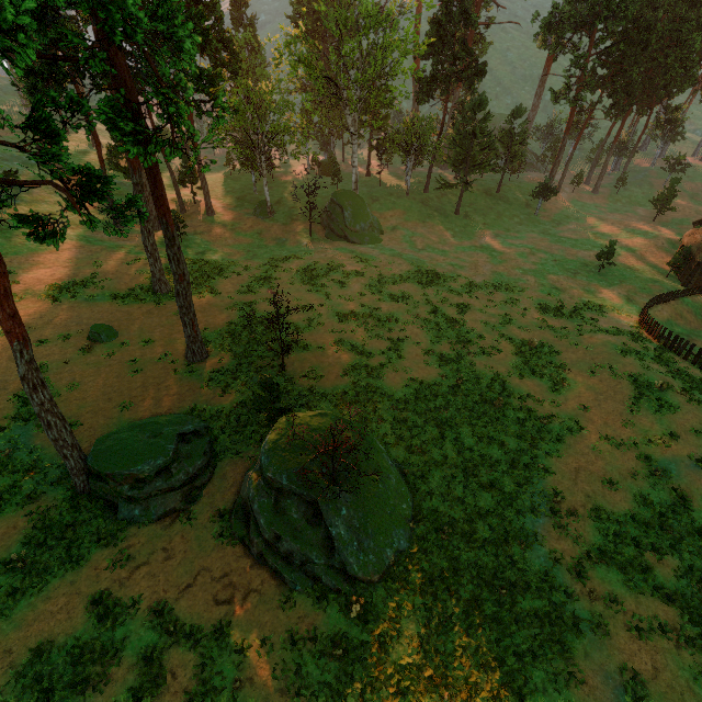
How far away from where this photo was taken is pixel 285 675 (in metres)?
11.5

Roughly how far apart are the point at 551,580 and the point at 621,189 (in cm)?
7373

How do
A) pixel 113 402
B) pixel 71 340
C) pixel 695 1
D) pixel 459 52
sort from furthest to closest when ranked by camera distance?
pixel 695 1, pixel 459 52, pixel 71 340, pixel 113 402

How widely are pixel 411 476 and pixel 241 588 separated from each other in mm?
8617

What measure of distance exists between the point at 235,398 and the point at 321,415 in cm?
707

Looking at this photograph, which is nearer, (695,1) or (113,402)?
(113,402)

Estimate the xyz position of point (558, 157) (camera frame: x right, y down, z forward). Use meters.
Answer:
(31.07, -28.94, 52.47)

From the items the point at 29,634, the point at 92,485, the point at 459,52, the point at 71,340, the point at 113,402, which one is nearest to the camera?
the point at 29,634

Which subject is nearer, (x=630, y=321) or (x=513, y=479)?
(x=513, y=479)

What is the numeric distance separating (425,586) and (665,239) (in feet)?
183

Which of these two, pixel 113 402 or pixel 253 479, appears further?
pixel 113 402

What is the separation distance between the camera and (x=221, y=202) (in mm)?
49906

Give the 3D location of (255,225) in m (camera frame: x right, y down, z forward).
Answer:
(-12.19, -15.96, 44.59)

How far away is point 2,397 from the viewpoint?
19.0m

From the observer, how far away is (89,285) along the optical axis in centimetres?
2795

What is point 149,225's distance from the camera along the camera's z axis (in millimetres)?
26156

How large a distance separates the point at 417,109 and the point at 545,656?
70.4m

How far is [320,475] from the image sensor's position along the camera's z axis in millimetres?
14531

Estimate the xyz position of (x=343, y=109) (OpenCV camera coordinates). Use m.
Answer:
(-0.83, -28.06, 40.72)

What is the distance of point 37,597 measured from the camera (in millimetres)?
12414

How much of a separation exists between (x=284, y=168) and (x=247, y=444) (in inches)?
2361

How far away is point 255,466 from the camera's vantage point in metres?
15.5

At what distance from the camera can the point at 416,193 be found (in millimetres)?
52531
